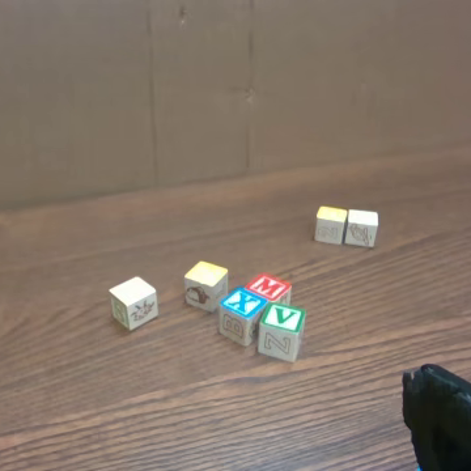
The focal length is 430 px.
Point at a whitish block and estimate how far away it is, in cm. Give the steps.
Position in the image: (134, 293)
Opposite edges: (112, 313), (154, 292)
Span in the image = sqrt((154 - 112)^2 + (313 - 292)^2) = 47 px
True span: about 4.2 cm
Depth = focal length * true span / span in the image = 430 * 4.2 / 47 = 38.4 cm
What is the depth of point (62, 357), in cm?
33.9
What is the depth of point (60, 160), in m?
0.594
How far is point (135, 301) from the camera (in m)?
0.354
